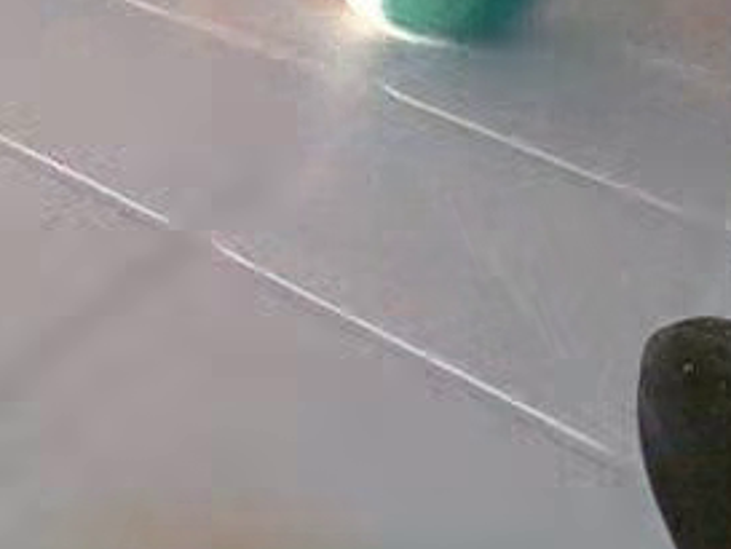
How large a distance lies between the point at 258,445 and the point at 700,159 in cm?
19.0

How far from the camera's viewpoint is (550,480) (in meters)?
0.20

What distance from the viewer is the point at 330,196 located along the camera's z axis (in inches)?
10.92

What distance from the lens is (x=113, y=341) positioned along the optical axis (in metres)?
0.21

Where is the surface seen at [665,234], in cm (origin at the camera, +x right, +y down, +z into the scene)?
(7.5, -1.0, 29.1)

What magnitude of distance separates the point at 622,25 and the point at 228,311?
256mm

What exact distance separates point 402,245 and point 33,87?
0.392ft

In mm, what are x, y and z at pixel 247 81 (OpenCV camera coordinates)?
(-36, -58, 328)

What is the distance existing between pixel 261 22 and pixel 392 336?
0.570ft

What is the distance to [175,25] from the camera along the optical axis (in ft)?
1.17

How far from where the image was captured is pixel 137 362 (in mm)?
210

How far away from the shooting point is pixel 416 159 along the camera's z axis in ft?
0.99

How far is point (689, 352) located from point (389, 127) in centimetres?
22.6

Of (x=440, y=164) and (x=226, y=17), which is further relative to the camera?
(x=226, y=17)

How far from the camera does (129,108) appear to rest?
0.991 feet

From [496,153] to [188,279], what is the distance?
0.11 m

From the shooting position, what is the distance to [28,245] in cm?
23.8

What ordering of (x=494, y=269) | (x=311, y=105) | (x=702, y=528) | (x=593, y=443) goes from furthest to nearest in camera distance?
(x=311, y=105)
(x=494, y=269)
(x=593, y=443)
(x=702, y=528)

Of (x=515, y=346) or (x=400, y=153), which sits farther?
(x=400, y=153)

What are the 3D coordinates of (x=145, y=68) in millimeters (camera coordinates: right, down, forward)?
(-67, -62, 325)

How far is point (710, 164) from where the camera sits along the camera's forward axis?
0.33m

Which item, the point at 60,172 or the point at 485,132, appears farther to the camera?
the point at 485,132

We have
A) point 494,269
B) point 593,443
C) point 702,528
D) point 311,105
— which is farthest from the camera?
point 311,105
